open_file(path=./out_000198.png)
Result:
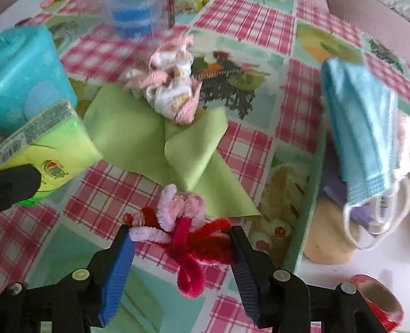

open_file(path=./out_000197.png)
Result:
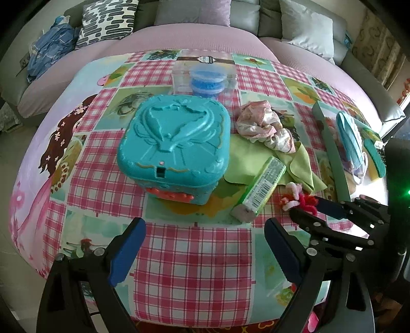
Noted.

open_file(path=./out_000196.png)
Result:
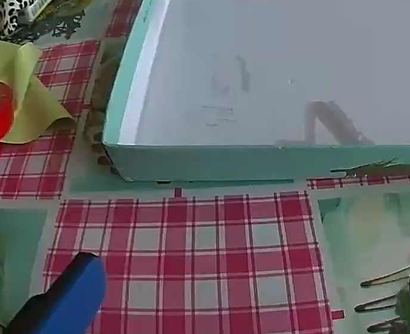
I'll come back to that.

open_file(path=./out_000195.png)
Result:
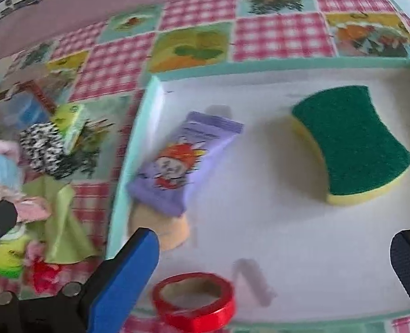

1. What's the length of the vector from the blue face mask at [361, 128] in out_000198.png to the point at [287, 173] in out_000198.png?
7.0 centimeters.
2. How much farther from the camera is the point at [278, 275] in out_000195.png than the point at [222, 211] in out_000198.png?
4.1 centimeters.
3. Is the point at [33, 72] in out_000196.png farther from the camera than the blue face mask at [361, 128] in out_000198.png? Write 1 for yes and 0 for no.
1
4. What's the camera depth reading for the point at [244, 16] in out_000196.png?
24.0 centimeters.
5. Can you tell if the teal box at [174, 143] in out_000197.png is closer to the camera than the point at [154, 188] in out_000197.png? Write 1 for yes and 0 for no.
1
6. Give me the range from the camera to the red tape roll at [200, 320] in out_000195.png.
15.2 centimeters.
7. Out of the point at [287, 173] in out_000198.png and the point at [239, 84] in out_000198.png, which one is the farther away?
The point at [239, 84] in out_000198.png.
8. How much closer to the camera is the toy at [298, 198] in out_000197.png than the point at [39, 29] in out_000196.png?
10.2 centimeters.
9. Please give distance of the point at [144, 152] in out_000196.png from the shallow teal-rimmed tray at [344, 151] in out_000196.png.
8.4 centimeters.
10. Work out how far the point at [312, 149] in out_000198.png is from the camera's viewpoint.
18.5 centimeters.
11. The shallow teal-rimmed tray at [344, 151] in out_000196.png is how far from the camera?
14.6 centimeters.
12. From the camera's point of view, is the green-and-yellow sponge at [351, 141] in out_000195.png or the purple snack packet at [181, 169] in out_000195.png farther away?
The purple snack packet.
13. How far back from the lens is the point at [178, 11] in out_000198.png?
26.9 centimeters.
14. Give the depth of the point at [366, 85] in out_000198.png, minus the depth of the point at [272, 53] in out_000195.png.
-18.5 centimeters.
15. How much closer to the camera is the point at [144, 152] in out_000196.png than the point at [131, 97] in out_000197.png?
8.7 centimeters.
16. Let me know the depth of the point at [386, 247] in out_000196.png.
14.5 centimeters.
